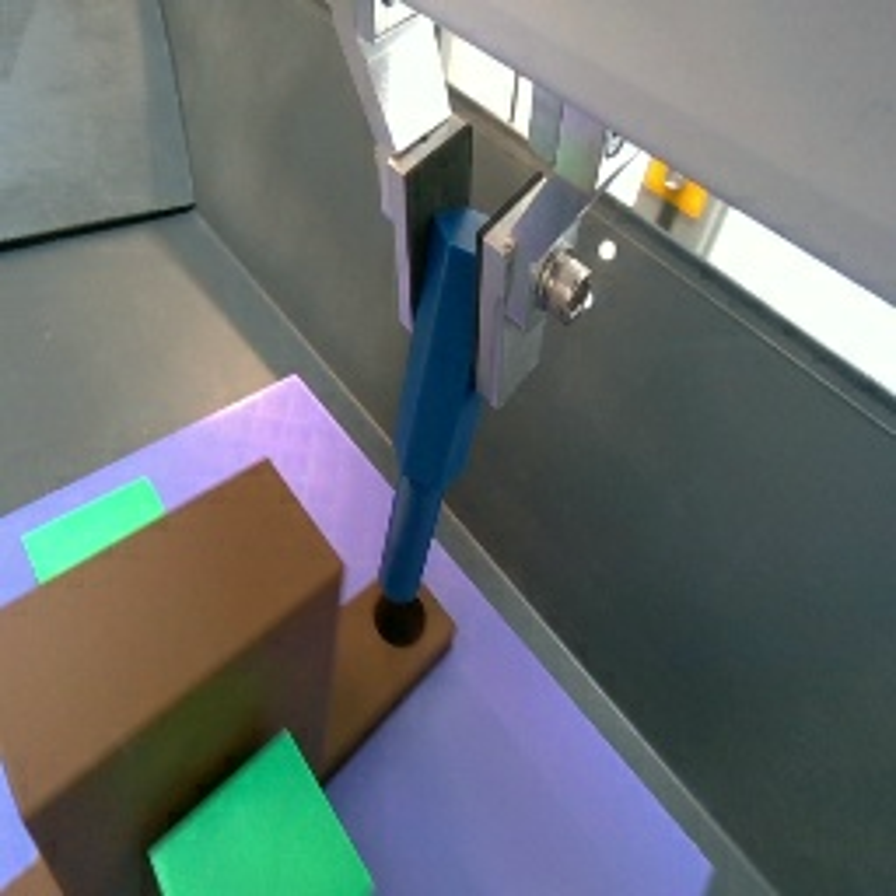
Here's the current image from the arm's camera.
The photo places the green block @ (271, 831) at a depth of 106 millimetres.
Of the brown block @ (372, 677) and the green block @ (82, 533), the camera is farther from the brown block.
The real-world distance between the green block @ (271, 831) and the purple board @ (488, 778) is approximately 91 millimetres.
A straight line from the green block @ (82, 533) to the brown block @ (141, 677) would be 58 millimetres long.
